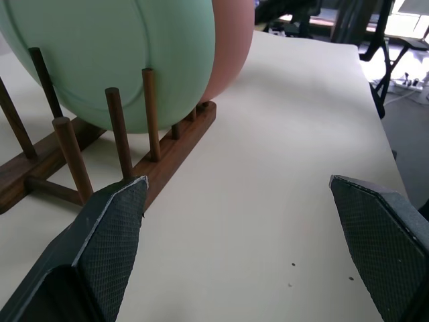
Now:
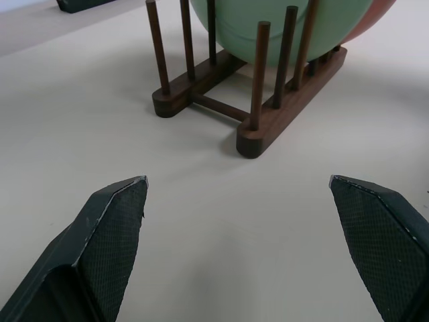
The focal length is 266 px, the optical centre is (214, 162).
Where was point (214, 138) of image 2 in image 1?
hidden
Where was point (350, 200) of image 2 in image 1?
on the gripper
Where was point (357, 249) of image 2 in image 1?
on the gripper
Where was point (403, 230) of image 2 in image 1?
on the gripper
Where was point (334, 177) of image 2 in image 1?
on the gripper
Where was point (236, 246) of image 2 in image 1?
out of view
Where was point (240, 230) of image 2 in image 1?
out of view
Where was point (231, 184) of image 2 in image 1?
hidden
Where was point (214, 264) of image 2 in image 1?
out of view
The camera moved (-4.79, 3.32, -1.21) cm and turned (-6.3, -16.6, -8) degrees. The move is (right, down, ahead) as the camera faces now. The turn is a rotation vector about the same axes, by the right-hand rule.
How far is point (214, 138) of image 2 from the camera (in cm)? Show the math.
In image 1: hidden, so can't triangulate
Estimated depth ≈ 23.3 cm
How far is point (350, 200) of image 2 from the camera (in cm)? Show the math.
In image 1: it moves with the camera, so can't triangulate
Estimated depth ≈ 8.9 cm
